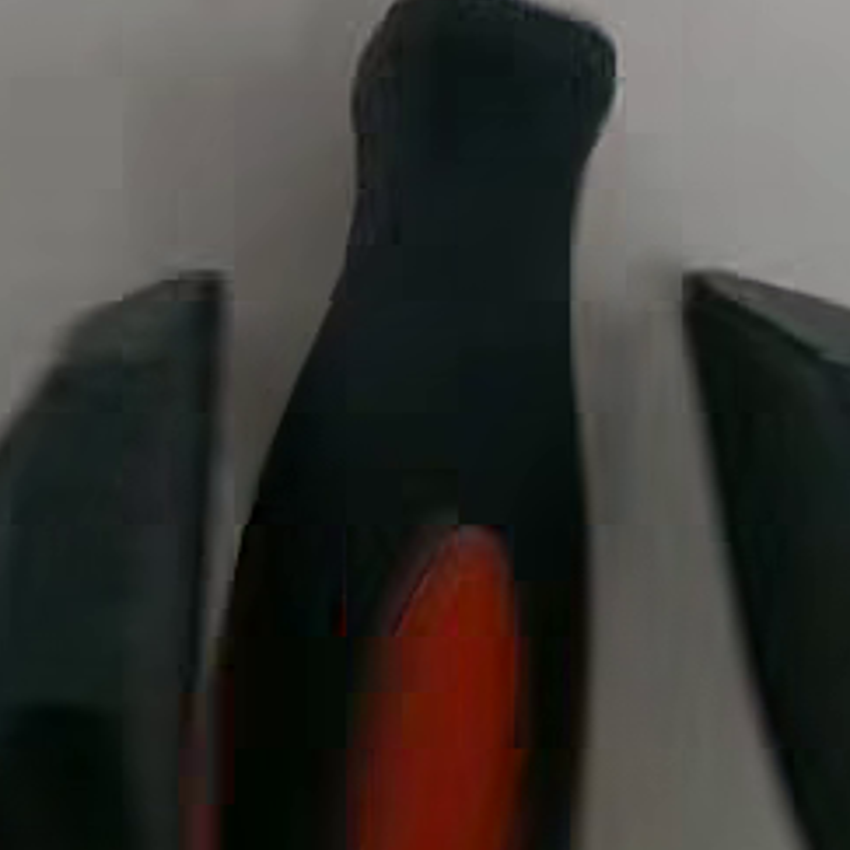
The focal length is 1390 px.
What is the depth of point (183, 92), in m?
0.108
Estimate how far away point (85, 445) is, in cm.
8.0
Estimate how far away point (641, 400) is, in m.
0.099
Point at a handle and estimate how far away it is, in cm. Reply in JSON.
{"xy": [397, 732], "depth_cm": 8.1}
